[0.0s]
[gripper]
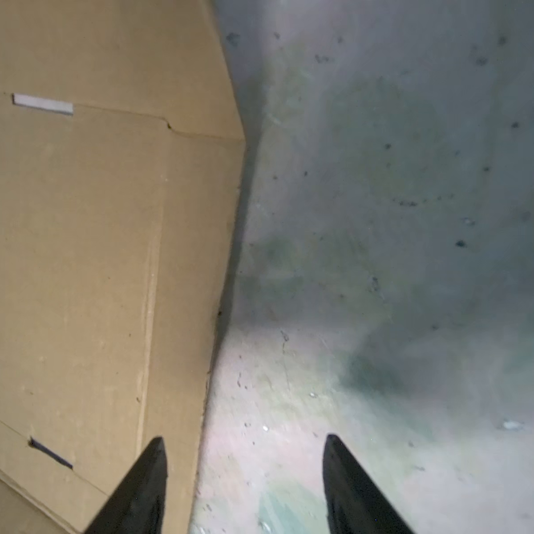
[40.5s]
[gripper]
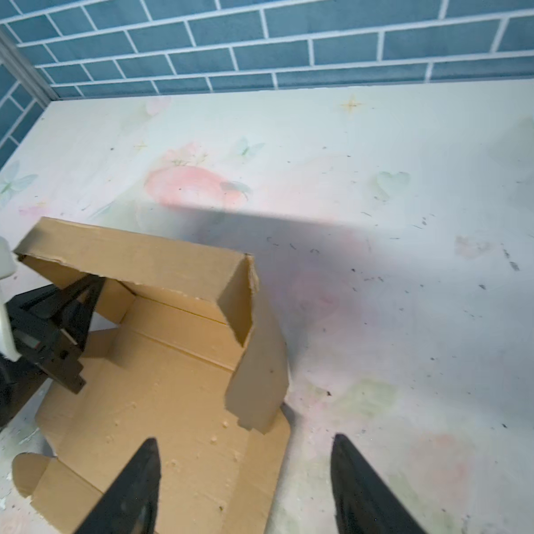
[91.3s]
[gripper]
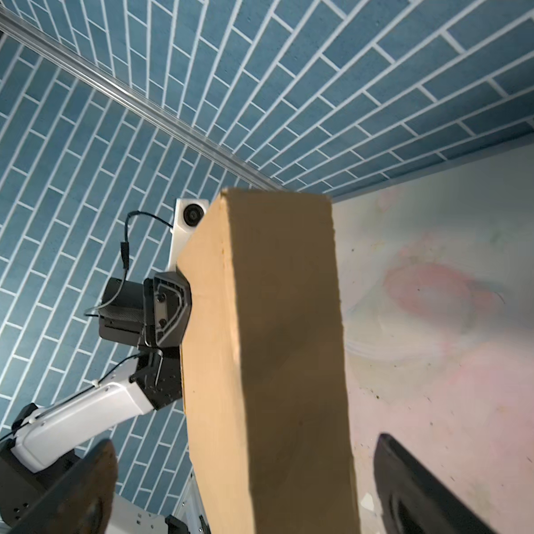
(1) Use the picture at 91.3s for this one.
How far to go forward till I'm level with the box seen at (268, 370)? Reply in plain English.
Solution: 0.018 m ahead.
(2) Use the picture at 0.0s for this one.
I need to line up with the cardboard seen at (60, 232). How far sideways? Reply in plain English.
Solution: Looks like 0.088 m left.
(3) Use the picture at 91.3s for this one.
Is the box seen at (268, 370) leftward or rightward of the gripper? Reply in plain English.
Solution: Right, no doubt.
